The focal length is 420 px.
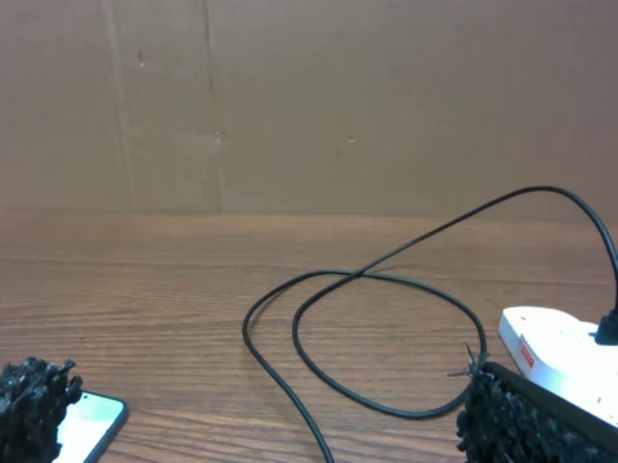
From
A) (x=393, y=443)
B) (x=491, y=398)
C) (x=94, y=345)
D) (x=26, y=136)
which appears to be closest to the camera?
(x=491, y=398)

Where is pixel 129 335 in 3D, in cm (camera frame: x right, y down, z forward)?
(-17.2, 9.9, 38.5)

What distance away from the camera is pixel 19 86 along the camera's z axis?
584mm

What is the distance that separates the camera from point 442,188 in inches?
24.19

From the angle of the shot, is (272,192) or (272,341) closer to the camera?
(272,341)

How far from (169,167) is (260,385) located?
0.405 m

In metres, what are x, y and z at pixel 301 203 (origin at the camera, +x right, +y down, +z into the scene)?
(-0.012, -0.042, 0.635)

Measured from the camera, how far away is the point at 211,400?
0.319 m

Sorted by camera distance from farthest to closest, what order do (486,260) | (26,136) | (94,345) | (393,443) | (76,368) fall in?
(26,136) → (486,260) → (94,345) → (76,368) → (393,443)

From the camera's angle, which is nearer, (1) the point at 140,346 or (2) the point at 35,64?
(1) the point at 140,346

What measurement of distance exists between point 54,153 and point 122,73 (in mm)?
179

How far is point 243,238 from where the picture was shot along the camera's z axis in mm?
570

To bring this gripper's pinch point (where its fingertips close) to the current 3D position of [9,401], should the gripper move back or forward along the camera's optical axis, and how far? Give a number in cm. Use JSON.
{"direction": "back", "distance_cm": 2.5}

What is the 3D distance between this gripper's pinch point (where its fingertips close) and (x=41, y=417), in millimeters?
48

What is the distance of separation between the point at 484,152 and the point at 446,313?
0.889 feet

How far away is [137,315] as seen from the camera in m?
0.412

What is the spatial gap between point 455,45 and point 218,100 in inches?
12.45

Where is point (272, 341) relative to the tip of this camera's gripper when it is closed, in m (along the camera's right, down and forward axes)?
(-0.025, 0.067, 0.288)

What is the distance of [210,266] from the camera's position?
0.501 m

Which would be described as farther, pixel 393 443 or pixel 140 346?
pixel 140 346

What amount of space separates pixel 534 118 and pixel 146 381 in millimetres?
557

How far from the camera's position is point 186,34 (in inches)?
21.53

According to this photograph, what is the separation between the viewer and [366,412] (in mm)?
315

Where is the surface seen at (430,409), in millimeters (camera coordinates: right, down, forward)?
(89, 132, 318)

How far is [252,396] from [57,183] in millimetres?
531

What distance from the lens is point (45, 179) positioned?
64.4cm

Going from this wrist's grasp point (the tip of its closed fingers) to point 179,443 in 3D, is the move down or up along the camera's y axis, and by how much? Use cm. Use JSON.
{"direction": "down", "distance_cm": 11.4}
